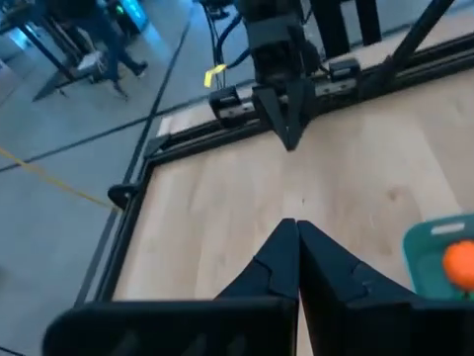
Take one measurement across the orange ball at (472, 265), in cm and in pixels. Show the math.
True size ≈ 5.1 cm
Opposite edges: (472, 240), (472, 291)
Size in the image = 291 - 240 = 51 px
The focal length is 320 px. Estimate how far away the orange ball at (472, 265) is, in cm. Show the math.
Depth = focal length × true size / size in the image = 320 × 5.1 / 51 = 32.0 cm
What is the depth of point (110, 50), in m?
3.937
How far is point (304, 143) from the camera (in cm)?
58.2
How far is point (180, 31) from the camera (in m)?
4.214
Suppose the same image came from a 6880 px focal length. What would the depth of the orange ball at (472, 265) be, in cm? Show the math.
Depth = focal length × true size / size in the image = 6880 × 5.1 / 51 = 688.0 cm
